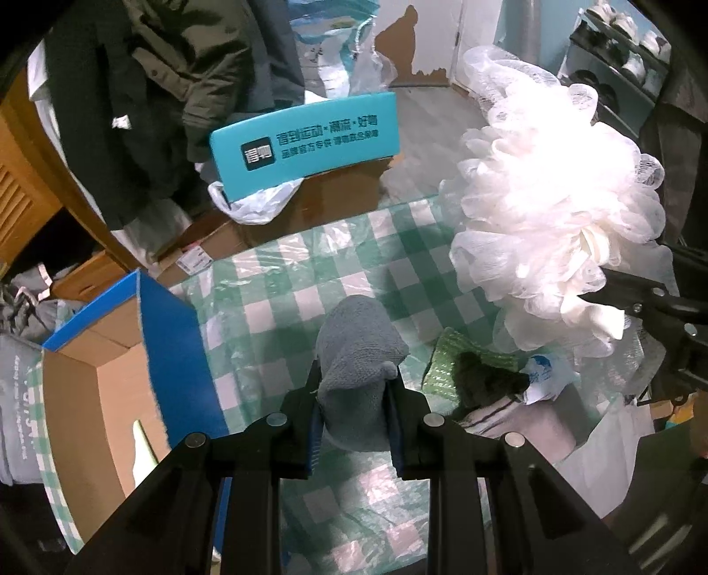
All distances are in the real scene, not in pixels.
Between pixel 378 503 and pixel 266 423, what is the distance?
21.6 centimetres

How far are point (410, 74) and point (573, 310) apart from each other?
1.767 m

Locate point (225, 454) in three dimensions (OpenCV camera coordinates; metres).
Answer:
(-0.038, 0.047, 0.065)

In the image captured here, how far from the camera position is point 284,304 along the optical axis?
29.3cm

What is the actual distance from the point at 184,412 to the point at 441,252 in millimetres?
332

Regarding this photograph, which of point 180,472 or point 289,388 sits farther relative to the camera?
point 289,388

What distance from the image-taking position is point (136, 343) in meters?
0.268

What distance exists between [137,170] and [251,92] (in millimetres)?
262

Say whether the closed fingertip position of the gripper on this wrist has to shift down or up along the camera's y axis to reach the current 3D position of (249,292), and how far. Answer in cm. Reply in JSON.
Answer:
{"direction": "up", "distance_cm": 4.1}

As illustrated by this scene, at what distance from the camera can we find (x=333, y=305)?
30.0 cm

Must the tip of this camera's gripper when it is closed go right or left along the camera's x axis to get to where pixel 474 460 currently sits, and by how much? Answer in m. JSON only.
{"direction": "right", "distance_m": 0.036}

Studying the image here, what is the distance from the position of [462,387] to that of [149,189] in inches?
24.16

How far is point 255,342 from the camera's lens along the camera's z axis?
0.270m

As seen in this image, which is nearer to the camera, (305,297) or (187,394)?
(187,394)

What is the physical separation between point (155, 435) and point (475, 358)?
14.68 inches

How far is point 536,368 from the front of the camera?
0.200 metres

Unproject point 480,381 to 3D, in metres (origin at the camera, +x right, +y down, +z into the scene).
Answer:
(0.120, 0.079, 0.227)

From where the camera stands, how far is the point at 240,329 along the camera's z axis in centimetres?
27.2

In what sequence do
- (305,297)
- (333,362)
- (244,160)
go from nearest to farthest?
(333,362)
(305,297)
(244,160)

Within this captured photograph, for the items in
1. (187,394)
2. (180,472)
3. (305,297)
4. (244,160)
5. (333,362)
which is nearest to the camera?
(180,472)

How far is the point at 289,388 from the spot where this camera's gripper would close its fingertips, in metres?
0.151

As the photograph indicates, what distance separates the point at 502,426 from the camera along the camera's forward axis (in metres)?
0.200

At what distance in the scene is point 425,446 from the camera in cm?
7.1

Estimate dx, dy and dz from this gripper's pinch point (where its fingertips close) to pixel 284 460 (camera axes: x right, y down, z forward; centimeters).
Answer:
(-1.9, 1.1, -6.5)

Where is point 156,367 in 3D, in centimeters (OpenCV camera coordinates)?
(-14.9, 5.3, 16.2)

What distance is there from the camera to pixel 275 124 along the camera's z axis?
0.362 metres

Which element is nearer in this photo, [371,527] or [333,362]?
[333,362]
